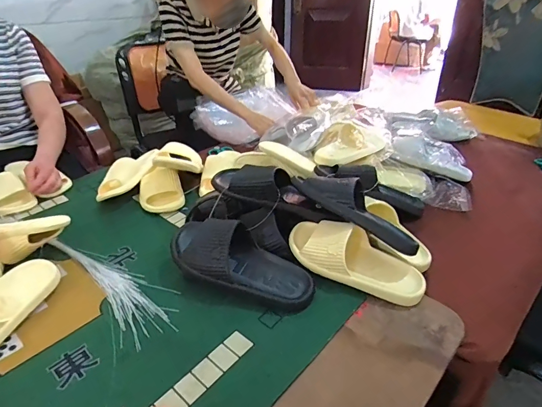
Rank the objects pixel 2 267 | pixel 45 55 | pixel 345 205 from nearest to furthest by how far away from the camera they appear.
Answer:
pixel 345 205 → pixel 2 267 → pixel 45 55

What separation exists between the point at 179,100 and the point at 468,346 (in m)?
1.31

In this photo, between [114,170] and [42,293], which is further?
[114,170]

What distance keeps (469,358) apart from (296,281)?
286 millimetres

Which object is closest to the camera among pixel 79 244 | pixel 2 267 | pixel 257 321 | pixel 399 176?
pixel 257 321

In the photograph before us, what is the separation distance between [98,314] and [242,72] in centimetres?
245.9

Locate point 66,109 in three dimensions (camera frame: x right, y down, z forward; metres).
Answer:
(-0.703, -0.321, 1.246)

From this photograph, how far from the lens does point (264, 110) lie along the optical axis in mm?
1583

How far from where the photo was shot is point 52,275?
65.8cm

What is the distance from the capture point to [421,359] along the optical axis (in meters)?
0.52

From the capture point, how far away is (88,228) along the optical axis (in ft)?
2.70

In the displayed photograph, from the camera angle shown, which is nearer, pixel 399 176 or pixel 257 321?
pixel 257 321

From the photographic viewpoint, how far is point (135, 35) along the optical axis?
2.39m

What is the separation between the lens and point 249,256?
65.6cm

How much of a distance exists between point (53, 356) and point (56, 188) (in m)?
0.54

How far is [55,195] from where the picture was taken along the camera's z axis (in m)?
0.96

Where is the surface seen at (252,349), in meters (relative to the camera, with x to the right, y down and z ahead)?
(-0.028, 0.221, 0.543)

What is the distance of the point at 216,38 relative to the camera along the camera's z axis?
4.665 ft

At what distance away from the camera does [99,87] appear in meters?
2.24

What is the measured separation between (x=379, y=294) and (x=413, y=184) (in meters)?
0.42

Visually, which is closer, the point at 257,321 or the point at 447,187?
the point at 257,321

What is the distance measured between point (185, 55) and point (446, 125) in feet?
3.14

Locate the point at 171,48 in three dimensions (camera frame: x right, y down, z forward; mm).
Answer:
(-366, -572, 1339)
